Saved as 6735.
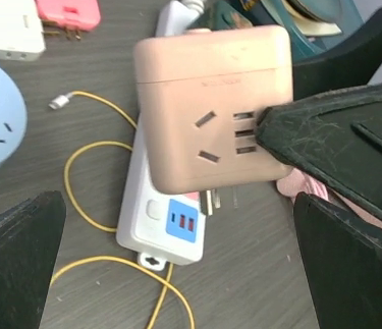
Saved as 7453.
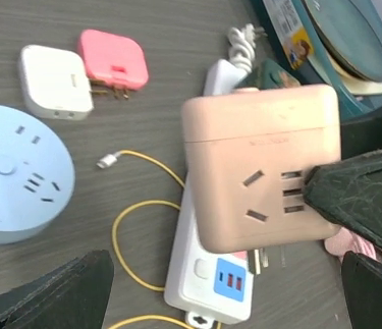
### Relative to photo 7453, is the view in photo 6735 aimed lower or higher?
Lower

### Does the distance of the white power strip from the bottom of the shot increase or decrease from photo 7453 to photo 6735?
Increase

